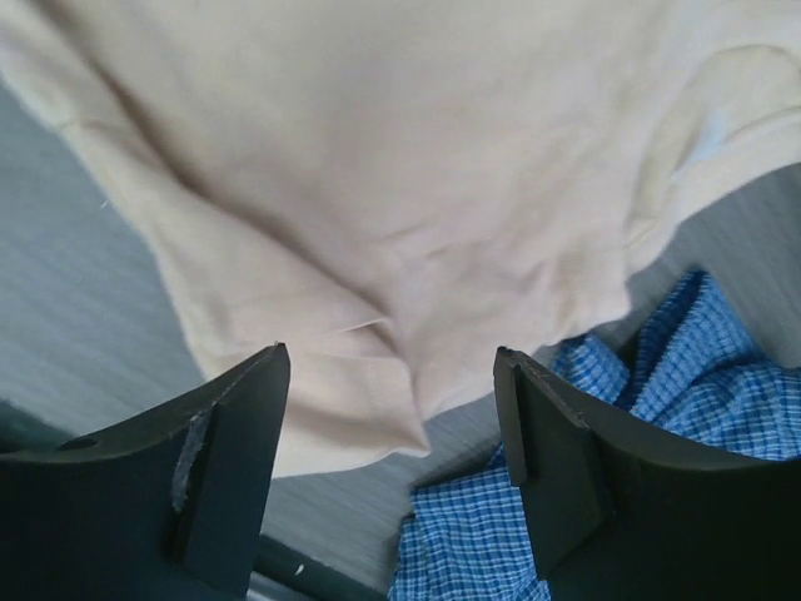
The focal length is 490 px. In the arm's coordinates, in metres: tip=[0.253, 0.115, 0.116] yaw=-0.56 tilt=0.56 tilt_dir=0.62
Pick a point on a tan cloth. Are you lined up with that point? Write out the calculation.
Tan cloth: at (396, 188)
Going straight down, the gripper lands at: (349, 265)
Gap right in the image: about 0.023 m
Gap up in the image: about 0.037 m
Image right, in the arm's axes = (cos(yaw), sin(yaw)) = (cos(-0.56), sin(-0.56)) = (0.847, -0.531)
Image up, in the arm's axes = (-sin(yaw), cos(yaw)) = (0.531, 0.847)
Move = gap right * image right + gap up * image up = 0.023 * (0.847, -0.531) + 0.037 * (0.531, 0.847) = (0.039, 0.019) m
Goal = tip + move = (0.253, 0.115) + (0.039, 0.019) = (0.292, 0.134) m
Length of the move = sqrt(0.039^2 + 0.019^2) = 0.043 m
Lined up (within 0.02 m)? 0.043 >= 0.02, so no
